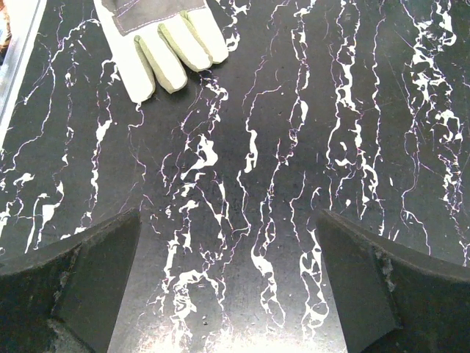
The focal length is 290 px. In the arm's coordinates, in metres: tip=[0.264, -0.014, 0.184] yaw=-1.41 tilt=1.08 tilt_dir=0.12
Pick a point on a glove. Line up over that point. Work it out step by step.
Glove: pixel (149, 33)
Spot straight below the gripper: (218, 229)
Offset right in the image: about -0.089 m
Offset up in the image: about 0.234 m
Image right, in the arm's axes = (cos(yaw), sin(yaw)) = (cos(-1.41), sin(-1.41)) = (0.160, -0.987)
Image up, in the arm's axes = (-sin(yaw), cos(yaw)) = (0.987, 0.160)
Move = offset right * image right + offset up * image up = -0.089 * (0.160, -0.987) + 0.234 * (0.987, 0.160) = (0.217, 0.125) m
Goal = tip + move = (0.264, -0.014) + (0.217, 0.125) = (0.481, 0.111) m
Length of the move = sqrt(0.217^2 + 0.125^2) = 0.250 m
Lined up before the move (within 0.02 m)? 0.250 >= 0.02, so no
